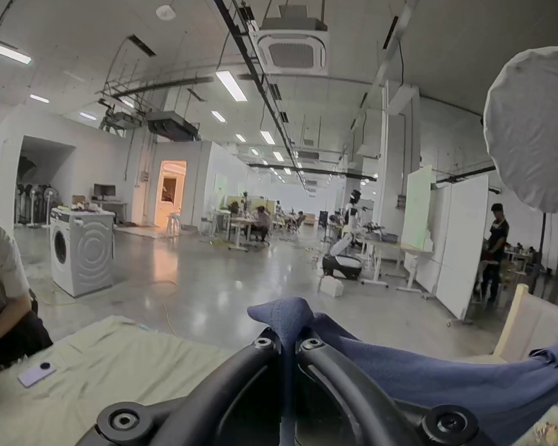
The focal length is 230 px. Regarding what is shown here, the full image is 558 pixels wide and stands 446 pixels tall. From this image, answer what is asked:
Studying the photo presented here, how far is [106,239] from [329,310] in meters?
2.56

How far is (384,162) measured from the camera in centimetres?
550.1

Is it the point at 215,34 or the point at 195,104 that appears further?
the point at 195,104

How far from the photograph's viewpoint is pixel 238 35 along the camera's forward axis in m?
2.56

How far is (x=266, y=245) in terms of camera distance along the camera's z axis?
5.99m

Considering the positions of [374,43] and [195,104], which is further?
[195,104]

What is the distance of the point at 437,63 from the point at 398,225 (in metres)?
4.25

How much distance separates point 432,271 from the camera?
9.921 ft

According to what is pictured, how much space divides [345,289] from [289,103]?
6754mm

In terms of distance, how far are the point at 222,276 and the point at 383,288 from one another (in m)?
2.49

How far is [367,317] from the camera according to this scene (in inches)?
87.90

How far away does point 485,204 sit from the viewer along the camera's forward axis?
1812 millimetres

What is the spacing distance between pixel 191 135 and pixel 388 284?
6837 millimetres

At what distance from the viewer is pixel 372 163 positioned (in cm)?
705.4

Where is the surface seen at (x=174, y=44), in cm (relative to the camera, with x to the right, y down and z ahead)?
(-279.6, -472.4, 441.0)

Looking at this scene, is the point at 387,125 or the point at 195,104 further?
the point at 195,104

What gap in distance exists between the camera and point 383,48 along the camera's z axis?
394.2 cm

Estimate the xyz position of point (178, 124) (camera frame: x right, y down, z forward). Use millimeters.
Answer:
(-2972, -2909, 5963)

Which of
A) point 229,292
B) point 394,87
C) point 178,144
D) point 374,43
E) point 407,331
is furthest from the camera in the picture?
point 178,144

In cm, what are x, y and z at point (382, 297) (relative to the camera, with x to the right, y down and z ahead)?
(144.4, 105.2, 287.8)

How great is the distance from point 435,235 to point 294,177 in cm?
510.7

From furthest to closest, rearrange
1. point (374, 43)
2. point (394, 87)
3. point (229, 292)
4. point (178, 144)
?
point (178, 144)
point (394, 87)
point (374, 43)
point (229, 292)

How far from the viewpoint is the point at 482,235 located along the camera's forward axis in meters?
1.83
